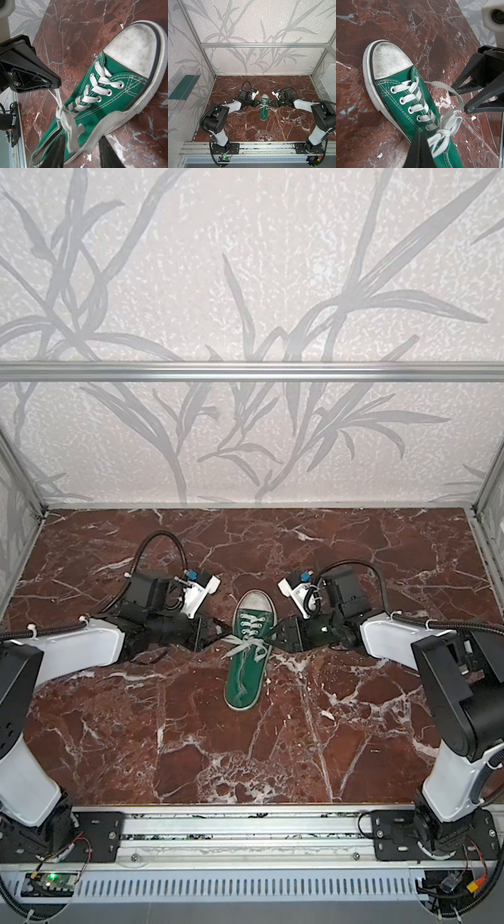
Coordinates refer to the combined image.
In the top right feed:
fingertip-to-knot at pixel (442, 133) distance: 36mm
